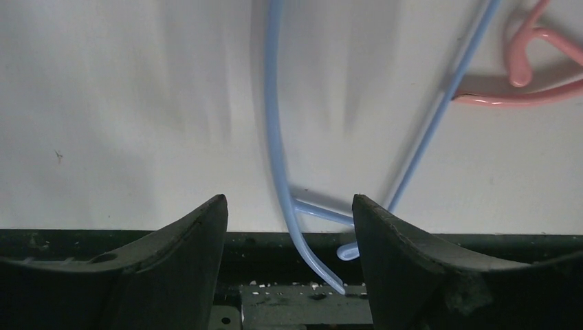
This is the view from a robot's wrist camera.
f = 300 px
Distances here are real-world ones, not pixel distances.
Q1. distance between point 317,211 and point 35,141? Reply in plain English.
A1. Estimated: 16.7 centimeters.

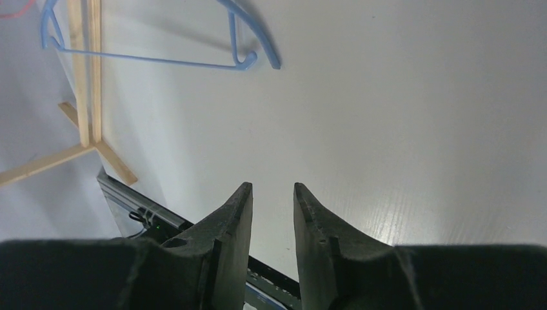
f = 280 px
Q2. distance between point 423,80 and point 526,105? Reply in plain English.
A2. Estimated: 6.9 centimeters.

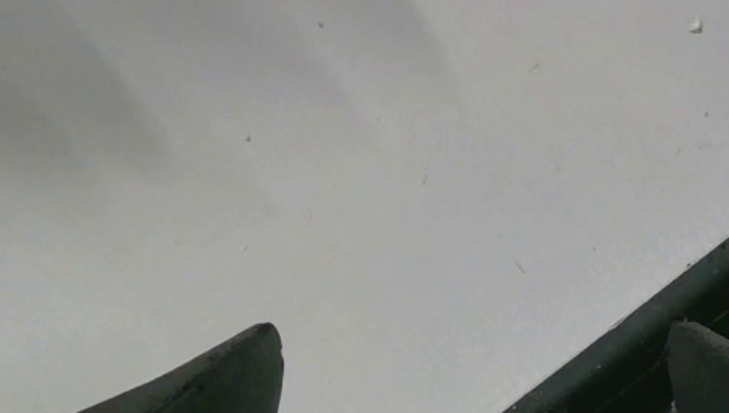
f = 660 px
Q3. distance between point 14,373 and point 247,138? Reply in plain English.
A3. Estimated: 9.4 centimeters.

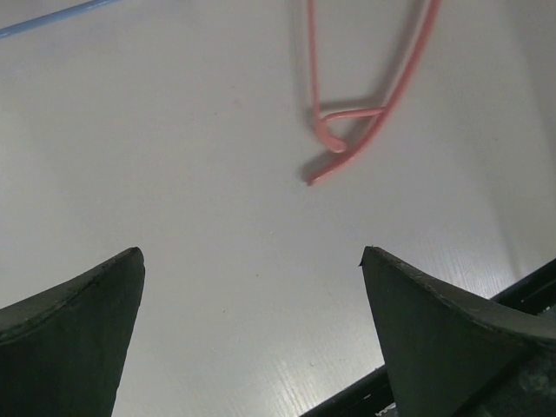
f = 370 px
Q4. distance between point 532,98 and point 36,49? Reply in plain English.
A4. Estimated: 38.6 centimeters.

